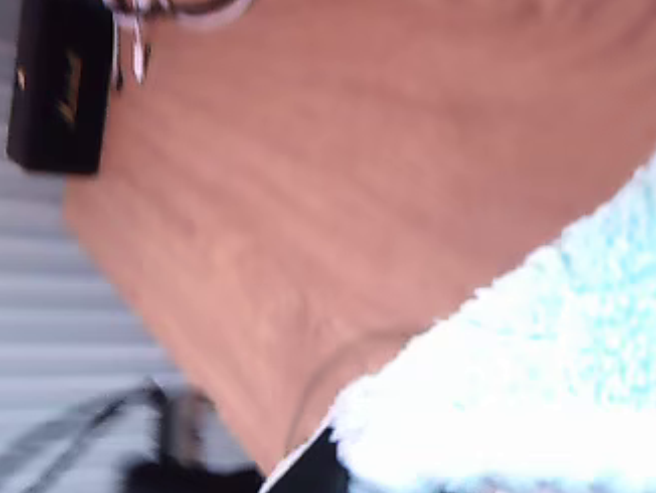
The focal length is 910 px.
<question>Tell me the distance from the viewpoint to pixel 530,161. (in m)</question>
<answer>Pixel 530,161 appears at a camera distance of 0.350 m.</answer>
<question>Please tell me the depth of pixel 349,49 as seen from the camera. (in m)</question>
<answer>The z-distance from the camera to pixel 349,49 is 0.473 m.</answer>
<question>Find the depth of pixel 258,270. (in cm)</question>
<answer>Seen from the camera, pixel 258,270 lies at a depth of 54.9 cm.</answer>
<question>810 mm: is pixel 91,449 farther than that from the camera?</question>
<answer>yes</answer>
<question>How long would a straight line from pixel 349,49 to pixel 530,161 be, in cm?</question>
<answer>Straight-line distance, pixel 349,49 to pixel 530,161: 15.6 cm.</answer>
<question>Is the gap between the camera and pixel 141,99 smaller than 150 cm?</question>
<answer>yes</answer>
